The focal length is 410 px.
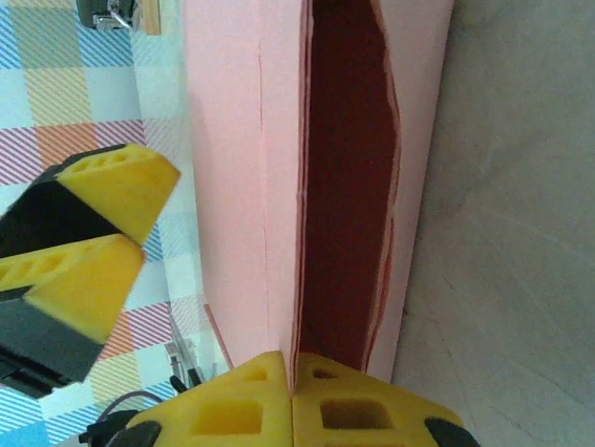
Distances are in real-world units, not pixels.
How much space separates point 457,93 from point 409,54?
1.7cm

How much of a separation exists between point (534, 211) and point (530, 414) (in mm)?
48

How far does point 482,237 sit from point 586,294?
2.5 cm

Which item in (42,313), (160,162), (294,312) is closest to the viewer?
(294,312)

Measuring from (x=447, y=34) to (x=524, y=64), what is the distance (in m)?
0.021

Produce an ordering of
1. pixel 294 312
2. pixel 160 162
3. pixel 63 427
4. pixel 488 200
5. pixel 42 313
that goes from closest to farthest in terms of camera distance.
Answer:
pixel 294 312
pixel 488 200
pixel 42 313
pixel 160 162
pixel 63 427

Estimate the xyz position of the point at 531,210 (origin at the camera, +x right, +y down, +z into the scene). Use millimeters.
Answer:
(49, -3, 88)

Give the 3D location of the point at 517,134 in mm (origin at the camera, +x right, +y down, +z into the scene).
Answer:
(46, -19, 88)

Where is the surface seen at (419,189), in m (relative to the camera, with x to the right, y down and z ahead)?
(0.033, -0.009, 0.114)

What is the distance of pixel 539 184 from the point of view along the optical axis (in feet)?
0.280

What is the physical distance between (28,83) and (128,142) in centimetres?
16.7

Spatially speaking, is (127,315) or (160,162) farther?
(127,315)

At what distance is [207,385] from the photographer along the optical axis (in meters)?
0.074

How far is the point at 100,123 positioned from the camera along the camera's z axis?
0.674m

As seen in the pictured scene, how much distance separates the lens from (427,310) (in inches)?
4.85

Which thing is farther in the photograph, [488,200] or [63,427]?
[63,427]

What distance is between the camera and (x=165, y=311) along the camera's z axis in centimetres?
80.5

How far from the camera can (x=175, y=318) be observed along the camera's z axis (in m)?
0.692

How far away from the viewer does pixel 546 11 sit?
0.257 feet

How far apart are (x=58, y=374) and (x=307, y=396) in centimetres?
16.1

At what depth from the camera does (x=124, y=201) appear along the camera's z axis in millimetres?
215

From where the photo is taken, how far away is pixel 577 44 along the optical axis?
0.244ft

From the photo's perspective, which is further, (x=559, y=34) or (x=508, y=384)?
(x=508, y=384)
